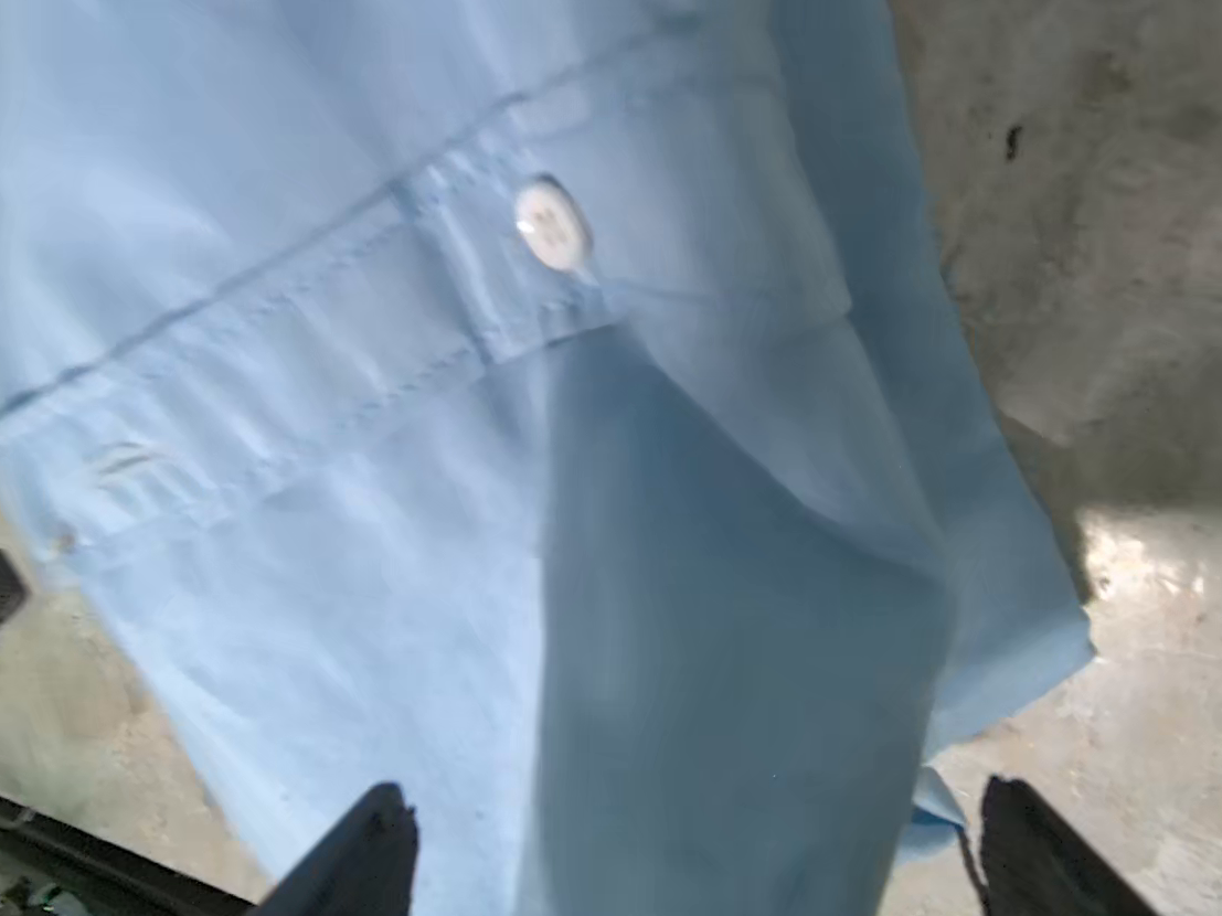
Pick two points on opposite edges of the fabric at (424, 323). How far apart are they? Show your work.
True span ≈ 17.6 cm
Edge pixels: (14, 517), (903, 98)
Apparent span = √((903 − 14)² + (517 − 98)²) = 983 px
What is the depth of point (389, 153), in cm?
10.2
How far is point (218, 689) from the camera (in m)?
0.146
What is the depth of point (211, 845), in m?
0.333
